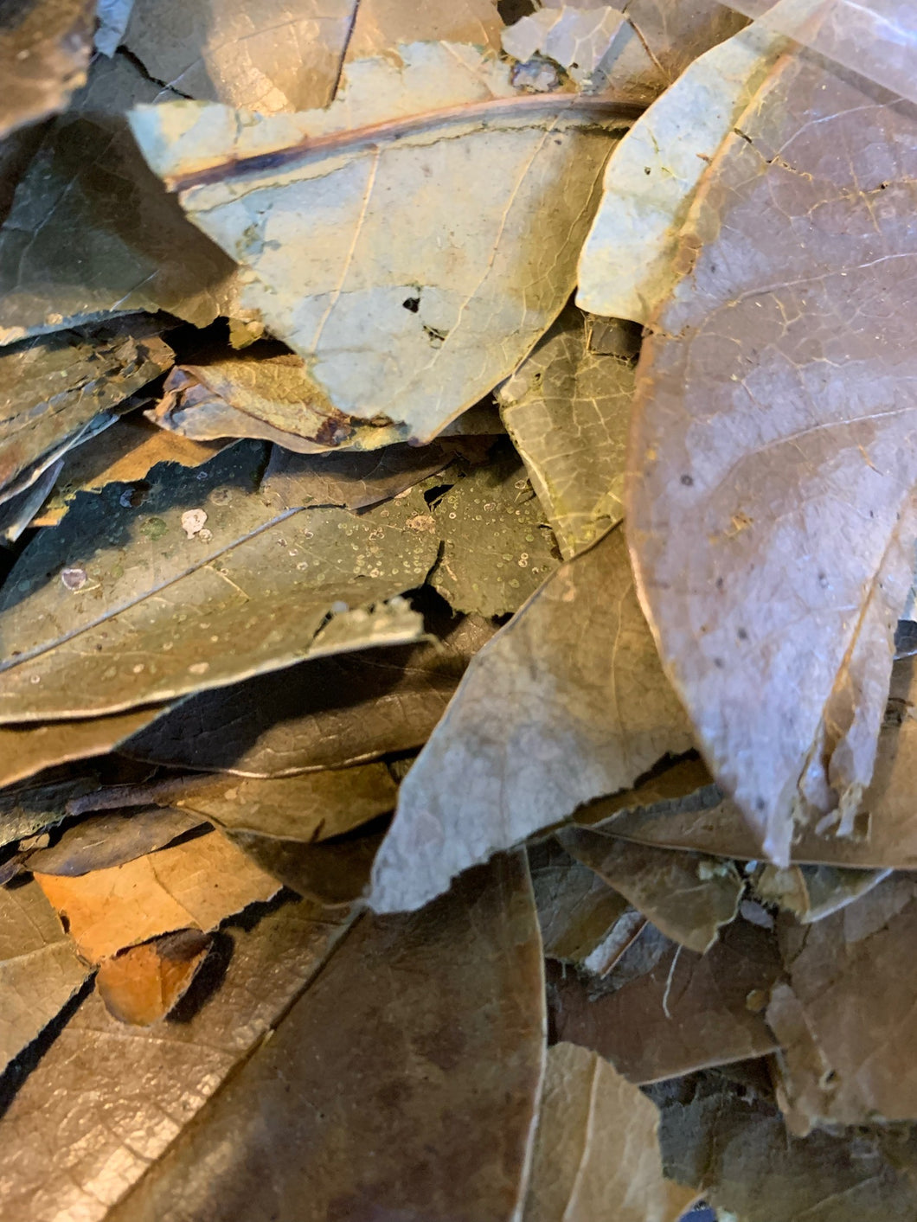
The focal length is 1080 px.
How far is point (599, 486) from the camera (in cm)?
8.9
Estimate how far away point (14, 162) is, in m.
0.09
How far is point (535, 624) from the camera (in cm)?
8.3
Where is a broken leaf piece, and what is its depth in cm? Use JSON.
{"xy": [384, 233], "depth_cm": 8.6}
